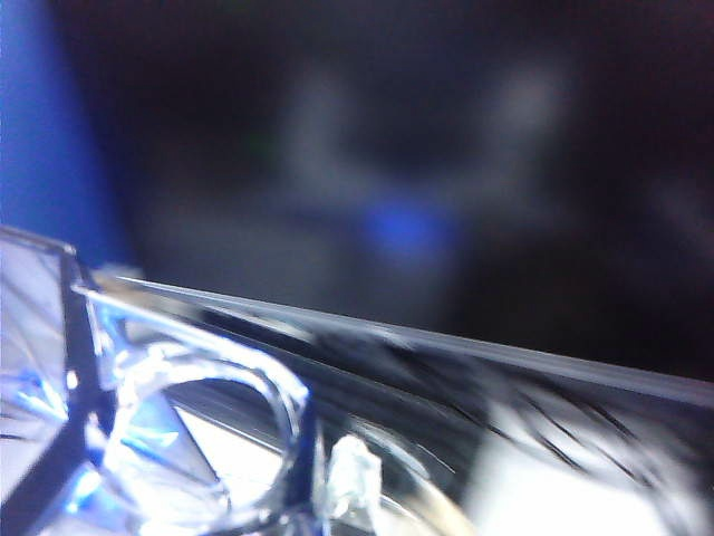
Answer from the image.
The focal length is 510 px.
sensor-to-spot at (616,374) distance: 46 cm
Distance (the spot at (575,130), the spot at (90,120)): 42 cm
distance camera to the spot at (90,120): 47 cm
